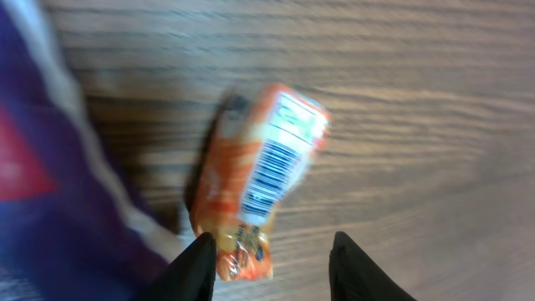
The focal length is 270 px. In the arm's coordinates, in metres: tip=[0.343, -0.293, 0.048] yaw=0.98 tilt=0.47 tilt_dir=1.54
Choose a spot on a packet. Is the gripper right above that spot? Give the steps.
Packet: at (266, 141)
Going straight down, the gripper lands at: (248, 225)
Offset right in the picture ≈ 0.009 m
Offset up in the picture ≈ 0.034 m
Picture right, in the arm's axes = (cos(yaw), sin(yaw)) = (cos(0.98), sin(0.98)) = (0.557, 0.830)
Picture up, in the arm's axes = (-sin(yaw), cos(yaw)) = (-0.830, 0.557)
Move = offset right · picture right + offset up · picture up = 0.009 · (0.557, 0.830) + 0.034 · (-0.830, 0.557) = (-0.023, 0.026) m
Goal = tip + move = (0.343, -0.293) + (-0.023, 0.026) = (0.320, -0.267) m
Length of the move = √((-0.023)² + 0.026²) = 0.035 m
Lined up (within 0.02 m)? 0.035 ≥ 0.02, so no
